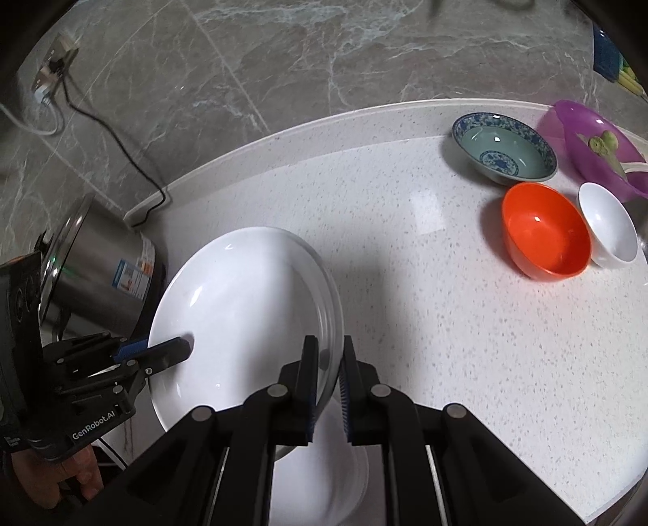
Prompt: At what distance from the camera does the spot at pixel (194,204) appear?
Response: 437 millimeters

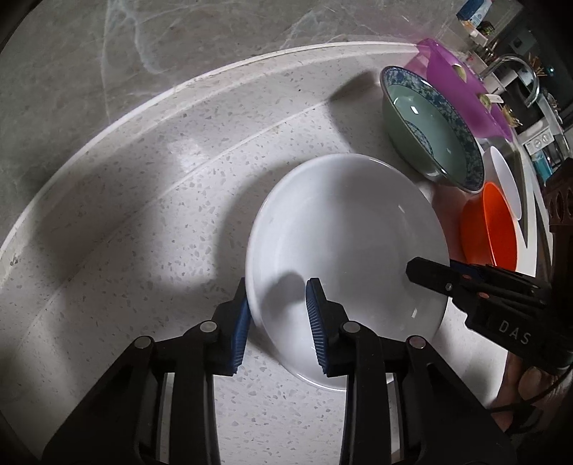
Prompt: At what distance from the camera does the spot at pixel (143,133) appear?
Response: 86 millimeters

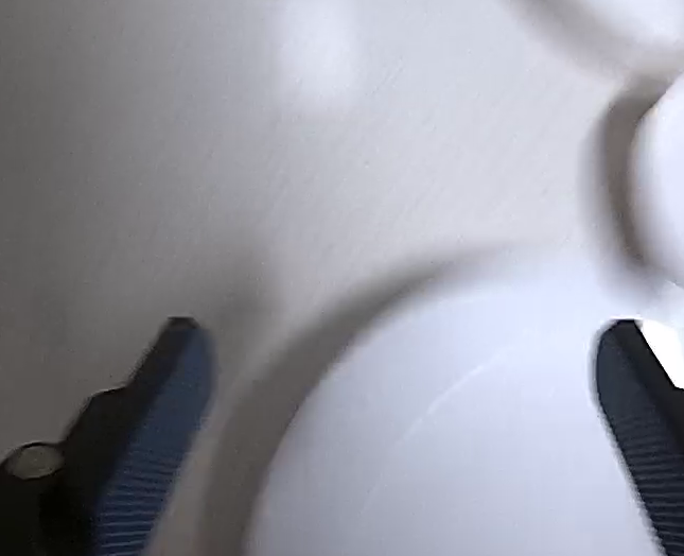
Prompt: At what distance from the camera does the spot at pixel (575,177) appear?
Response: 272 millimeters

